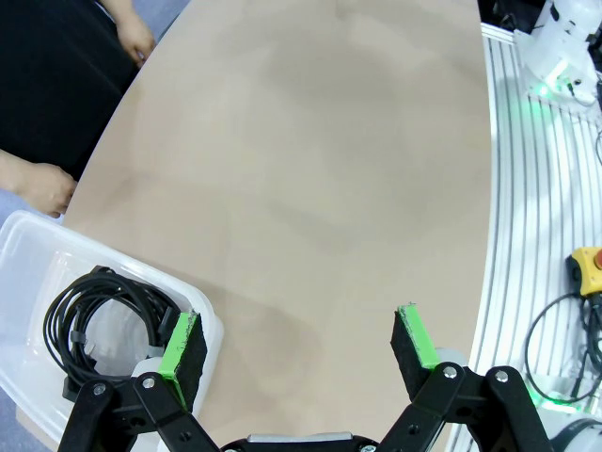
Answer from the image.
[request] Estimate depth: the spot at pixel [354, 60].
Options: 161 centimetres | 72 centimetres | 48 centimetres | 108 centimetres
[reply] 48 centimetres
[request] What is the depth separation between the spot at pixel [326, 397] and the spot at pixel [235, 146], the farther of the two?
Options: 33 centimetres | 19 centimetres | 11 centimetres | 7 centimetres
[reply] 11 centimetres
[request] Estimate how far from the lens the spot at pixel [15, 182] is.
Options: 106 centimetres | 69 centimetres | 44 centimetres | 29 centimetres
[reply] 44 centimetres
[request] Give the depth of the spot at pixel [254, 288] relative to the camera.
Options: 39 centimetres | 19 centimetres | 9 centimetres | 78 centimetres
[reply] 39 centimetres
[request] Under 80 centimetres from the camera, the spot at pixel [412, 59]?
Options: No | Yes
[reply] Yes
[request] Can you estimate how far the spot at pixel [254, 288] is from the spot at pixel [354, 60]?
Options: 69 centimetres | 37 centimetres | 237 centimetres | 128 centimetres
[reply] 37 centimetres
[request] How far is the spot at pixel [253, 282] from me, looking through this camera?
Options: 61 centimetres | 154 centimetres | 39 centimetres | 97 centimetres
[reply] 39 centimetres
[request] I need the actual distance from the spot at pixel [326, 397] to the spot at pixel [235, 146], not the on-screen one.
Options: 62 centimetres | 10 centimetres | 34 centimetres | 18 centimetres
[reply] 34 centimetres
